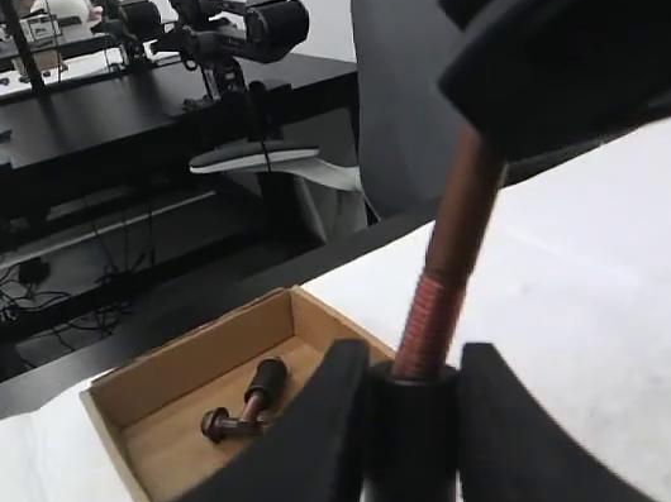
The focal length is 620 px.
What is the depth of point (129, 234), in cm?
253.9
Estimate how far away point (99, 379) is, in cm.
40.6
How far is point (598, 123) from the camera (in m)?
0.090
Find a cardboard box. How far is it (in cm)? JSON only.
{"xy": [147, 406], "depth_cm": 42.4}
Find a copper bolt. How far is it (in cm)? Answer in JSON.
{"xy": [476, 168], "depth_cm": 10.0}
